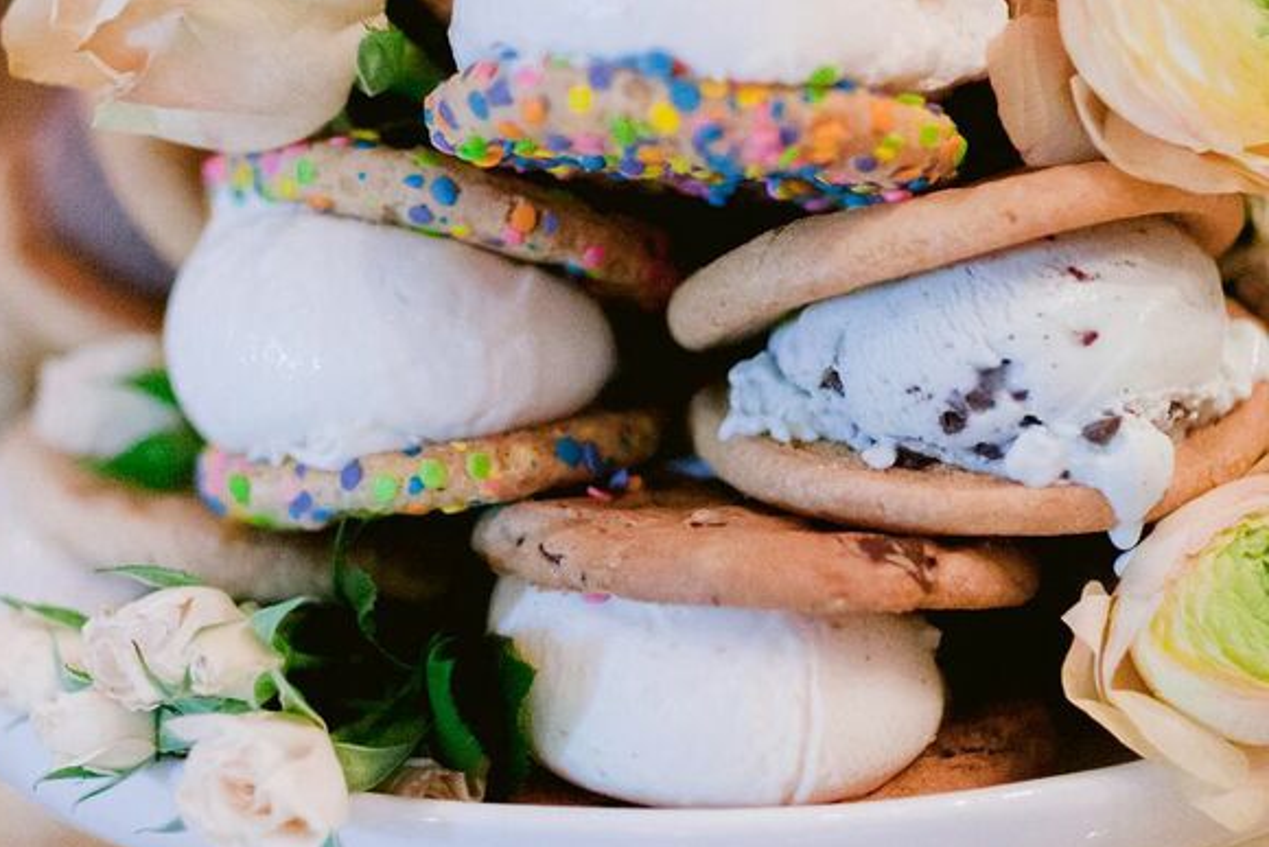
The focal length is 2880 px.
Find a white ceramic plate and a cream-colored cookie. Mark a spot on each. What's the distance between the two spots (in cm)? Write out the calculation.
White ceramic plate: pixel (604, 843), depth ~ 39.4 cm
Cream-colored cookie: pixel (920, 244), depth ~ 40.0 cm
Difference across the image ~ 9.3 cm
Depth difference = 40.0 - 39.4 = 0.6 cm
Distance = sqrt(difference across the image**2 + depth difference**2) = sqrt(9.3**2 + 0.6**2) = 9.3 cm
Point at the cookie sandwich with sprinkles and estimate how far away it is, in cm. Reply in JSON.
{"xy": [727, 14], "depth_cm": 38.2}
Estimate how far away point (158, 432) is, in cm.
49.8
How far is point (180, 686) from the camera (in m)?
0.411
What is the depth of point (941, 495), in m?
0.406
